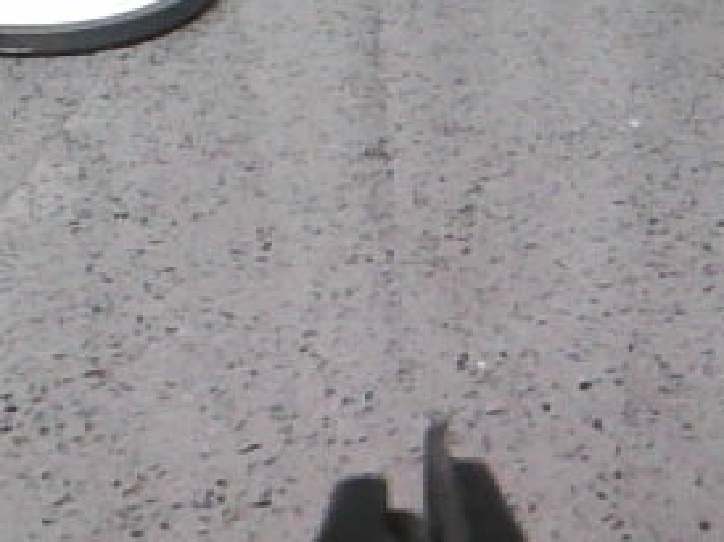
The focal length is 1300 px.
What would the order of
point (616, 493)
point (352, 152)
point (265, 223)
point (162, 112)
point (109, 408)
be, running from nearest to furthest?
point (616, 493) → point (109, 408) → point (265, 223) → point (352, 152) → point (162, 112)

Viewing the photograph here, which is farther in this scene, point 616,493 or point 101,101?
point 101,101

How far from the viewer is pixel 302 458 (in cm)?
22.7

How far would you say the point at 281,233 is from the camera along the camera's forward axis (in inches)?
11.42

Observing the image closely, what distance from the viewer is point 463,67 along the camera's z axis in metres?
0.362

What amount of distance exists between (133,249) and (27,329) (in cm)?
3.3

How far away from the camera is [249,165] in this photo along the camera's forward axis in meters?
0.318

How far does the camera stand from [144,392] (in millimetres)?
245

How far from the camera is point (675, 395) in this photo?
23.6cm

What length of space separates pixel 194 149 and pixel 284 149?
23 millimetres

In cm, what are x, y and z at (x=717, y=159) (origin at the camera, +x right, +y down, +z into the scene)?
(8.5, -2.7, 30.9)

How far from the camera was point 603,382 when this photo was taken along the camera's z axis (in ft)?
0.789

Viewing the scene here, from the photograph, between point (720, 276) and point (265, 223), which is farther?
point (265, 223)

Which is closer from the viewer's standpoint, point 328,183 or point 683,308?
point 683,308

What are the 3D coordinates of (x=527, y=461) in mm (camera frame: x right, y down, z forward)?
(28, 32, 224)

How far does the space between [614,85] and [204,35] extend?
0.410ft

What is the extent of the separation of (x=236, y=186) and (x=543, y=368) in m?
0.099

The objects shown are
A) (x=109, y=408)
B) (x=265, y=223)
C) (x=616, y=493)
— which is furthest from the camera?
(x=265, y=223)

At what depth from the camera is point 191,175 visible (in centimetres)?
31.6

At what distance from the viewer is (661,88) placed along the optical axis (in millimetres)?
343

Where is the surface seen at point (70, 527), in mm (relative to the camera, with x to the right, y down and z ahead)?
(-48, 42, 217)

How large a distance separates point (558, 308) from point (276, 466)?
7.0cm

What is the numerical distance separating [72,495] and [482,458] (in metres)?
0.070
